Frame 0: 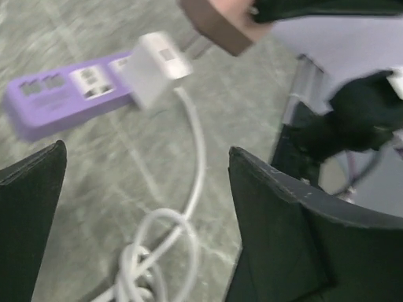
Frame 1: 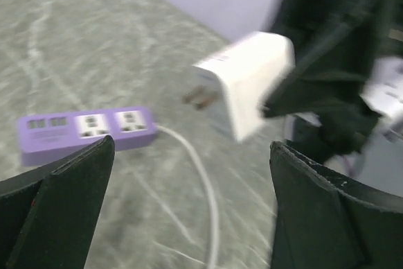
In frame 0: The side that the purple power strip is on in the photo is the left.
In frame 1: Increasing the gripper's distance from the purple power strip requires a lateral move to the right.
